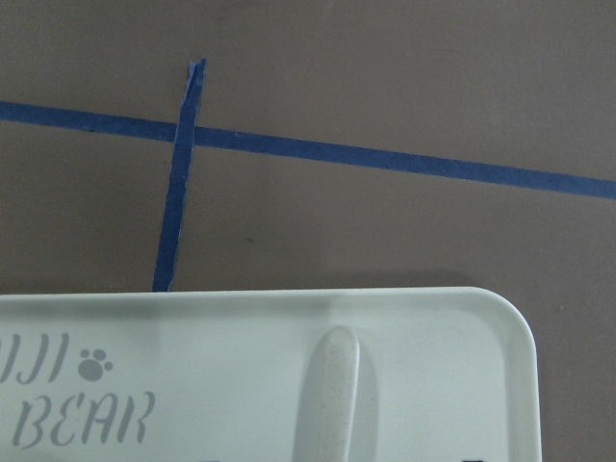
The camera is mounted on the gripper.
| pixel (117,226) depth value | 225 millimeters |
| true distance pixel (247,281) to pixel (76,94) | 131 millimeters |
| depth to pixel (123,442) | 212 millimeters |
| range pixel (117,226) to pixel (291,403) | 123 millimeters |
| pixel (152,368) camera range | 216 millimeters |
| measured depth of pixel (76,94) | 230 millimeters |
